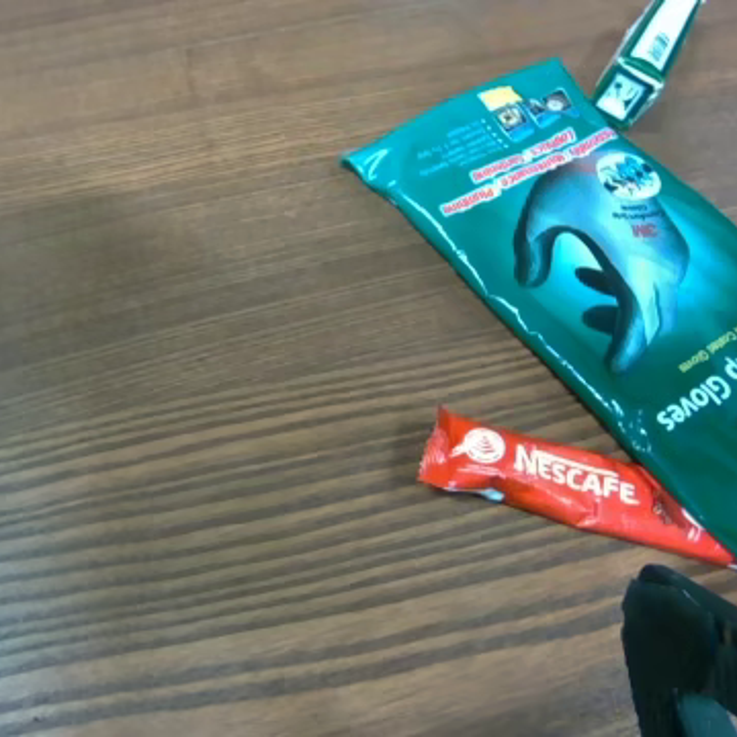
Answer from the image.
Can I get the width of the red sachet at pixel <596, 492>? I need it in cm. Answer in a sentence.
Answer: To grasp the red sachet at pixel <596, 492>, the gripper must open about 2.8 cm.
